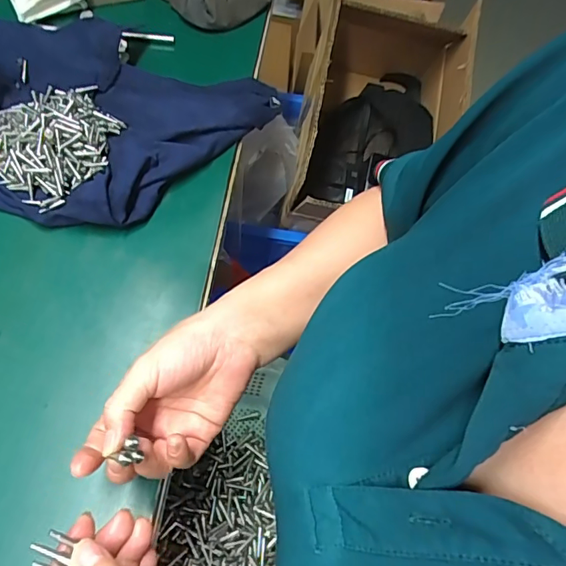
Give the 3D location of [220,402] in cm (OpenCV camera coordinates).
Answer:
(-4.4, 8.1, 31.2)

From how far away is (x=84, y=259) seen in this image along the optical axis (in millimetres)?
395

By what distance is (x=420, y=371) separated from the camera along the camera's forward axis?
0.674 feet

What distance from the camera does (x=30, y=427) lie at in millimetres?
328

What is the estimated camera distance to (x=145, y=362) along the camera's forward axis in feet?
0.93

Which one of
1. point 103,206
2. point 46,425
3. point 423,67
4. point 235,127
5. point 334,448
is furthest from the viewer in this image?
point 423,67

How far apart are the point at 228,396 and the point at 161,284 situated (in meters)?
0.13

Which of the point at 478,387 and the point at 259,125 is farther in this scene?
the point at 259,125

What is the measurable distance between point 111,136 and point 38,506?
0.33 metres

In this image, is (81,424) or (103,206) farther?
(103,206)

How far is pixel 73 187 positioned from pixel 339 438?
337 mm

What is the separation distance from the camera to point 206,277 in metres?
0.40

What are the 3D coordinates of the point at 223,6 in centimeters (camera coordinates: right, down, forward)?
(-7.3, -32.3, 54.4)

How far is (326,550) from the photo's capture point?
0.679 feet

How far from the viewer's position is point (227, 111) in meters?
0.47

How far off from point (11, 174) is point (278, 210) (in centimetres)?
42.8

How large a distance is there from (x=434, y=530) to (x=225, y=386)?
0.524 ft

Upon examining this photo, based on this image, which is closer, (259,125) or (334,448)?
(334,448)

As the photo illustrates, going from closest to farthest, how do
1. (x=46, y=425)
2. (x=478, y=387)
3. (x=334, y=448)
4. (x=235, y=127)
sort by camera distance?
(x=478, y=387) → (x=334, y=448) → (x=46, y=425) → (x=235, y=127)

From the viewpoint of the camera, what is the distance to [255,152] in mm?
707

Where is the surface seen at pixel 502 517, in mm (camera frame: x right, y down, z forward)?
(72, 79, 164)

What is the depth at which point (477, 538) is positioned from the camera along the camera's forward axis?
0.17m
